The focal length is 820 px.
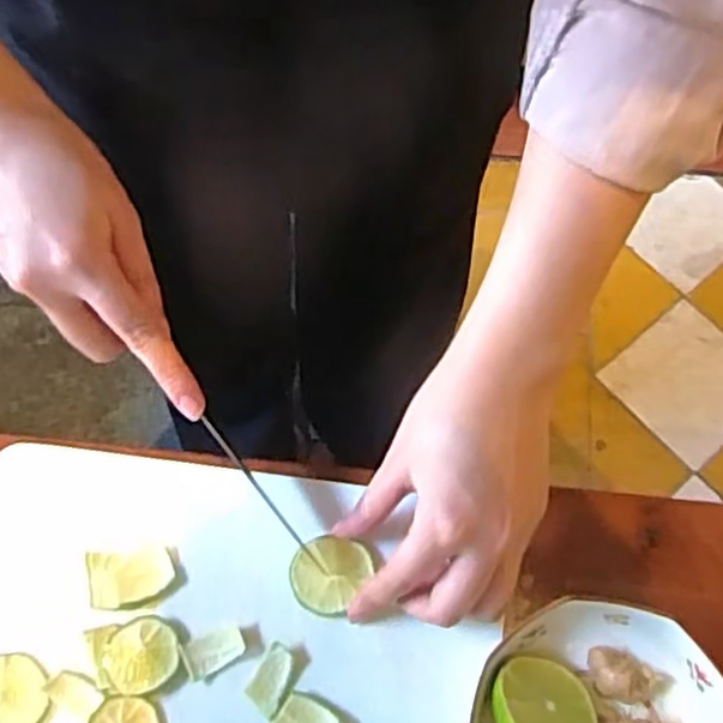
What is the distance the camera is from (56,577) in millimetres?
396

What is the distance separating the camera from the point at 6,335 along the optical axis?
52.21 inches

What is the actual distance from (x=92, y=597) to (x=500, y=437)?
0.208m

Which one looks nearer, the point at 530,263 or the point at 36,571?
the point at 530,263

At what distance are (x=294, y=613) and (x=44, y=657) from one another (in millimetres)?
115

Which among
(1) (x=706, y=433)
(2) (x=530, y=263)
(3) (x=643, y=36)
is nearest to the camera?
(3) (x=643, y=36)

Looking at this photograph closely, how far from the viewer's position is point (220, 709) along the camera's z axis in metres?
0.372

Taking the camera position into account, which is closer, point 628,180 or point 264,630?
point 628,180

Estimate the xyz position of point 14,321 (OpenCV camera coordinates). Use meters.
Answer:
(-0.542, -0.059, 1.342)

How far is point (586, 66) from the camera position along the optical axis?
296 millimetres

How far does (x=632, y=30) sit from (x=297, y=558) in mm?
268

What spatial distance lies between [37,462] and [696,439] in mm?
1011

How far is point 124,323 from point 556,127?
20.2cm

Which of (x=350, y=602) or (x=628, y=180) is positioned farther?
(x=350, y=602)

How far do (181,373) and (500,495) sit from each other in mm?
155

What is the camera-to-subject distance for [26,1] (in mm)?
474

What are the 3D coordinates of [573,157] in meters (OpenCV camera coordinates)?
(0.080, -0.076, 0.306)

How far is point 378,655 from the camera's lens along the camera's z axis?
14.87 inches

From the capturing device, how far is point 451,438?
340 mm

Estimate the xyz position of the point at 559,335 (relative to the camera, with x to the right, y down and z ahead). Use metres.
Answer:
(0.083, -0.011, 0.337)

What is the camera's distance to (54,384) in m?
1.286

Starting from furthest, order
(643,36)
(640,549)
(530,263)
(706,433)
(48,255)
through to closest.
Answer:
1. (706,433)
2. (640,549)
3. (48,255)
4. (530,263)
5. (643,36)

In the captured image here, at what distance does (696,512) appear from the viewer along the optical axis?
1.355 ft
